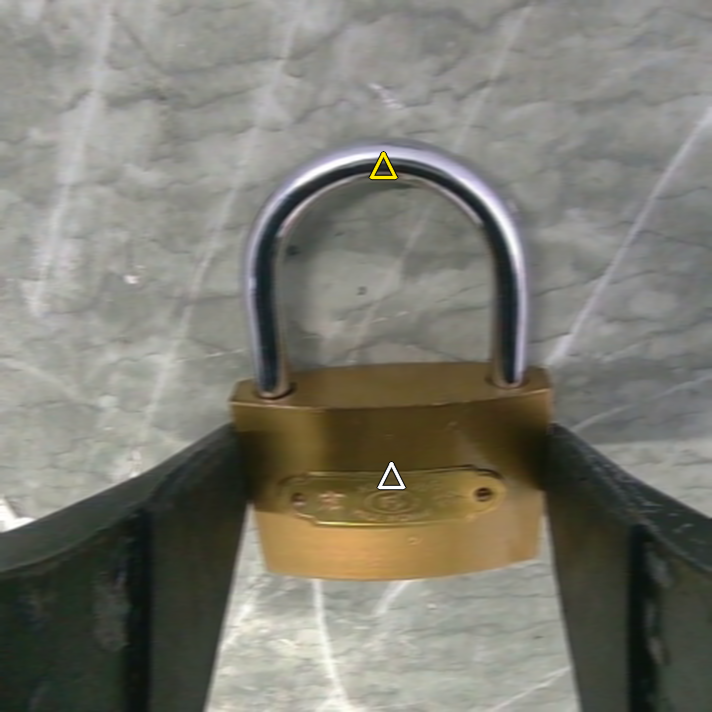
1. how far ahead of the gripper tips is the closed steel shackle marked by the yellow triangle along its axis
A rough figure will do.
0.02 m
